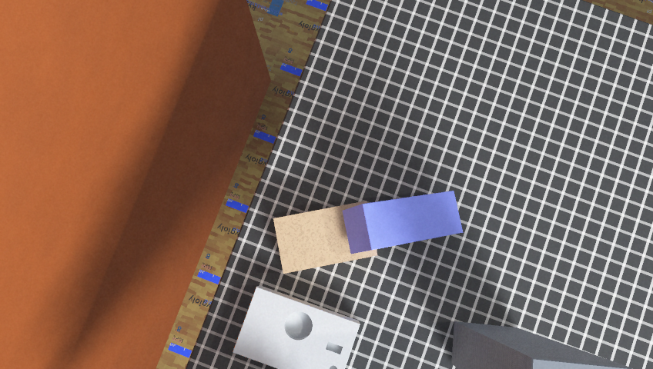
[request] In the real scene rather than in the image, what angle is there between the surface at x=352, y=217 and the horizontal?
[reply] ~62 degrees
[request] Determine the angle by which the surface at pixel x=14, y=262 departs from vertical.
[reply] ~0 degrees
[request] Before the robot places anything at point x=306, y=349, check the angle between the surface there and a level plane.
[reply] ~0 degrees
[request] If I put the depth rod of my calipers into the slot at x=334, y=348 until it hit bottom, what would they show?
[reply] ~0.6 centimeters
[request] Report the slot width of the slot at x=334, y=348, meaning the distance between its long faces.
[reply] ~0.8 centimeters
